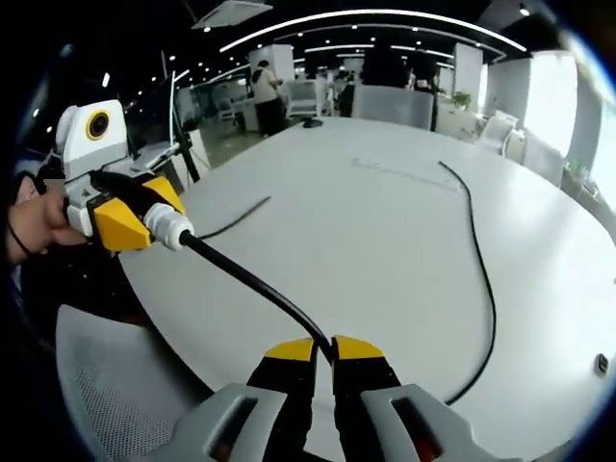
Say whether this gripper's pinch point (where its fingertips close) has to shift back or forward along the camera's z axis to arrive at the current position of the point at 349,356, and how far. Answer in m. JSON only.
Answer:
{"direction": "back", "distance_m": 0.045}

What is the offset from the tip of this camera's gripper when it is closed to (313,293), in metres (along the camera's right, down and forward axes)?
(-0.010, 0.012, 0.145)

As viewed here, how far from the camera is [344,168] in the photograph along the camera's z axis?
1.719 ft

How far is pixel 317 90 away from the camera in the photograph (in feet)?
7.218

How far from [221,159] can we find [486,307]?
3.292 metres

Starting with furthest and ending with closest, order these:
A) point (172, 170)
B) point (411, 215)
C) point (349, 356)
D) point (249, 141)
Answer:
1. point (249, 141)
2. point (172, 170)
3. point (411, 215)
4. point (349, 356)

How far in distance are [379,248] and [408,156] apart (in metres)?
0.433

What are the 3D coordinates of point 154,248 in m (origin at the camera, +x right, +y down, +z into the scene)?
(-0.380, 0.022, 0.362)

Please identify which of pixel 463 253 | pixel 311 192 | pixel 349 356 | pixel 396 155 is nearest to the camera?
pixel 349 356

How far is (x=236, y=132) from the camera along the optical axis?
382.0 cm

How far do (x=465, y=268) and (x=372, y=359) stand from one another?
0.291m

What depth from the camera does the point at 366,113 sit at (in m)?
0.946

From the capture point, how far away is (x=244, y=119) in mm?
3519

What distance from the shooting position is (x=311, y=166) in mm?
551

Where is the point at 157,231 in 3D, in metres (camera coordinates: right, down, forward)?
(-0.087, -0.004, 0.086)

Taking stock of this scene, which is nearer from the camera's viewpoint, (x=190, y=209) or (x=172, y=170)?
(x=190, y=209)

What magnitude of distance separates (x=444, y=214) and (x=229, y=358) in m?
0.454

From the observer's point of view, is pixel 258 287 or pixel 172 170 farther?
pixel 172 170

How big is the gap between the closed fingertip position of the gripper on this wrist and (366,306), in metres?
0.139

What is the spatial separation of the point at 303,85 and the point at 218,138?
2.434m

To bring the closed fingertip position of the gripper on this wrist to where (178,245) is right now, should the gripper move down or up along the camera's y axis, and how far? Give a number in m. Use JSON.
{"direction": "up", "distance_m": 0.058}

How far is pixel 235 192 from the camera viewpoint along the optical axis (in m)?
0.486

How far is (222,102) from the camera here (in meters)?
3.576

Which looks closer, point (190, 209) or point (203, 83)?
point (190, 209)

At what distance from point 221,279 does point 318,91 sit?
9.244 feet

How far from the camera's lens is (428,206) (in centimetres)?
38.5

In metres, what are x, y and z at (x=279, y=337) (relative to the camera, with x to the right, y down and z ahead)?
(-0.047, 0.121, 0.228)
